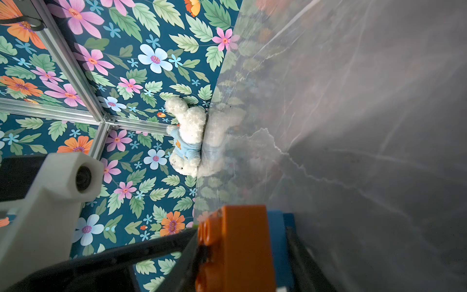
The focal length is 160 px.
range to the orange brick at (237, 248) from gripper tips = 0.034 m.
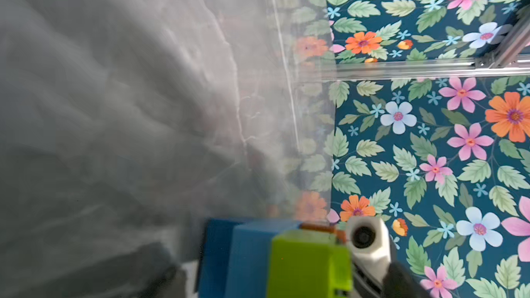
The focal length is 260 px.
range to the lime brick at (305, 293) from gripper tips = 0.028 m.
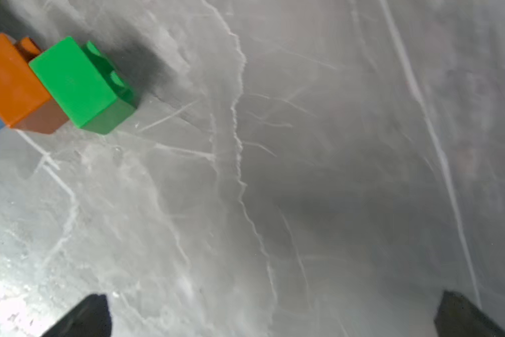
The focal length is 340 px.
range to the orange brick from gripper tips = 0.127 m.
